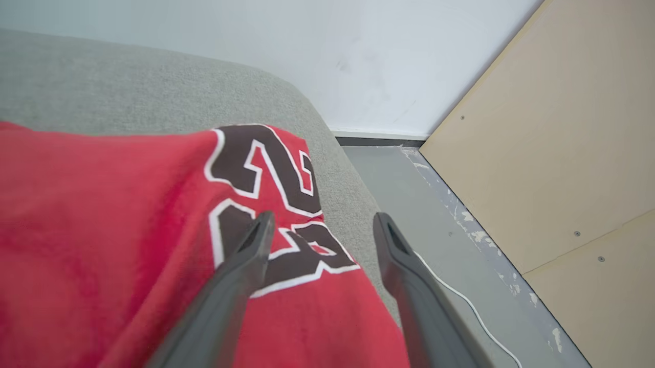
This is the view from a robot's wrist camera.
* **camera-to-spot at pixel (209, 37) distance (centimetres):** 46
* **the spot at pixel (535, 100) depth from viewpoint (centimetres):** 69
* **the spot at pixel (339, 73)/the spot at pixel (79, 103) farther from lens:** spot at pixel (339, 73)
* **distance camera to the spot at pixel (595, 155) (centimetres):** 58
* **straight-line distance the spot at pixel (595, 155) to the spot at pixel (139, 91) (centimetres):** 90
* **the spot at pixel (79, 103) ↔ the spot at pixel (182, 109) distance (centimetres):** 7
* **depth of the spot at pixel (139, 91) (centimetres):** 21
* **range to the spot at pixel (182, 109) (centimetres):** 21
